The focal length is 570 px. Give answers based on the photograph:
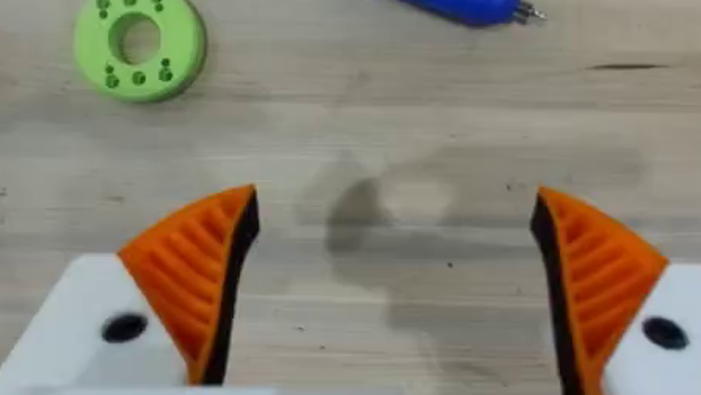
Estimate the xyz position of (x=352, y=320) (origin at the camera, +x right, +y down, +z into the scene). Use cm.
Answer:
(0.2, 8.9, 42.3)

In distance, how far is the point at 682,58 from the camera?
40.0 centimetres

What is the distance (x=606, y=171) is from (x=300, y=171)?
22.2 centimetres

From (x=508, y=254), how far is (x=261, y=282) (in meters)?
0.18

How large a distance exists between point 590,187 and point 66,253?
386 millimetres

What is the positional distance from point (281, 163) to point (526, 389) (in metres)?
0.24

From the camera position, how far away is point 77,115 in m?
0.43

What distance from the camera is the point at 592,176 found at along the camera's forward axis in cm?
40.8

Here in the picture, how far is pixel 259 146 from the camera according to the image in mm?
423

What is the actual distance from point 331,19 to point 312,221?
0.490 ft

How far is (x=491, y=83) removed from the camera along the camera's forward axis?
0.41m

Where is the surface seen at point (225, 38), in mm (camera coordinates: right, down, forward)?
(-92, -118, 422)

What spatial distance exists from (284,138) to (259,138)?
0.060 ft

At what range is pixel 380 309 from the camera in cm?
42.1

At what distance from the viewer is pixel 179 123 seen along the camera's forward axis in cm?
42.6

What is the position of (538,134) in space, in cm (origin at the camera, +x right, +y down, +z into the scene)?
(13.7, -4.6, 40.9)

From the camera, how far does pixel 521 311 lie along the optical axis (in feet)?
1.36

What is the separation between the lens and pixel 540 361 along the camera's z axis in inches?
16.35
